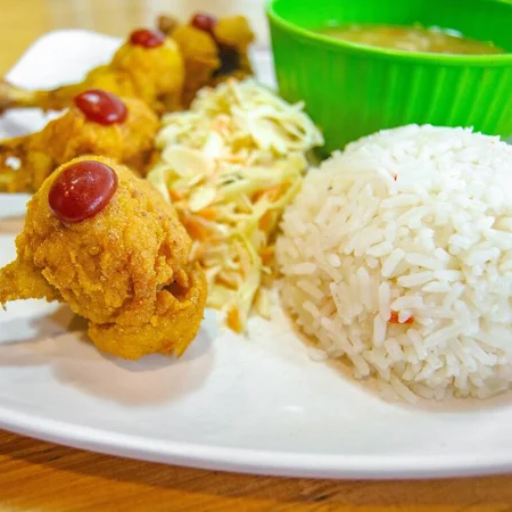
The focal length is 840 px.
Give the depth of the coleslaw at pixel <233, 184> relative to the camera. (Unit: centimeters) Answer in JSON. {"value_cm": 28.3}
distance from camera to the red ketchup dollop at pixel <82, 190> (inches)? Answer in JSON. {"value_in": 8.3}
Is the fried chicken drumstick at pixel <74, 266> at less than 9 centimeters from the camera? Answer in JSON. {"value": false}
